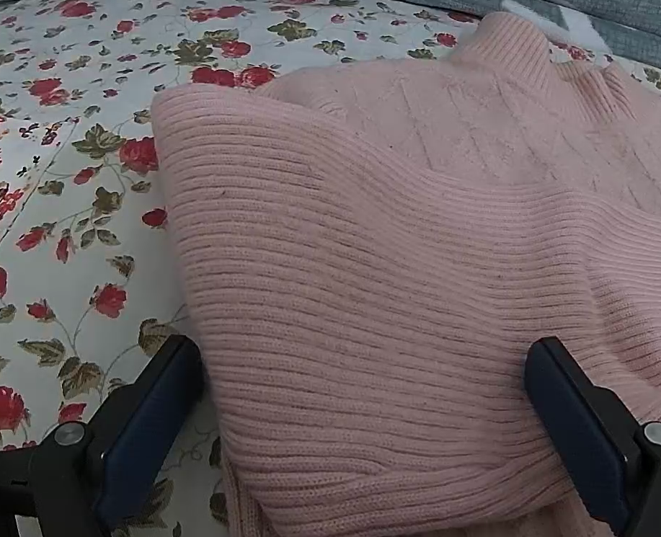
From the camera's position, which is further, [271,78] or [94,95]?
[271,78]

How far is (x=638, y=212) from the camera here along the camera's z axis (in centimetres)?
14.9

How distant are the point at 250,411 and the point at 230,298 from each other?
0.084 ft

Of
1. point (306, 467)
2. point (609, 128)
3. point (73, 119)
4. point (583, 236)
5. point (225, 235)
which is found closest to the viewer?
point (306, 467)

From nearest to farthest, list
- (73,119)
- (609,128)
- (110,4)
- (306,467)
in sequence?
(306,467) < (73,119) < (609,128) < (110,4)

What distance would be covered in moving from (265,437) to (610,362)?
0.10m

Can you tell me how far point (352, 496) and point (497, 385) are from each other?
1.86 inches

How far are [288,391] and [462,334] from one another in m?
0.05

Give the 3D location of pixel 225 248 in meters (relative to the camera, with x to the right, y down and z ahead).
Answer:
(-0.025, -0.004, 0.103)

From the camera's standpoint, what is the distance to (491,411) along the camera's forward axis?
99mm

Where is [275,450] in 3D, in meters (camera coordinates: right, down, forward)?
(-0.011, 0.036, 0.083)

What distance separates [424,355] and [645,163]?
18.6cm

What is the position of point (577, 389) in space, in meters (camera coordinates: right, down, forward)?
(0.053, 0.028, 0.083)

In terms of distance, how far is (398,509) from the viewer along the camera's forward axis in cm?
8.0

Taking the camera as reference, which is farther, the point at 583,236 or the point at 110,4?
the point at 110,4

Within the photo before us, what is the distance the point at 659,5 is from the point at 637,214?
262mm

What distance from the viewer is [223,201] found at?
0.11 m

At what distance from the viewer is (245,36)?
223 millimetres

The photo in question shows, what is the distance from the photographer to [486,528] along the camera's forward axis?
0.08 m

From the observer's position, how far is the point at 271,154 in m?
0.12

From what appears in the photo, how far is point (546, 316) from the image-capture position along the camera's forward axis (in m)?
0.12

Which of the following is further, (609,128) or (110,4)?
(110,4)

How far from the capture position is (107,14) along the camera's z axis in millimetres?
231
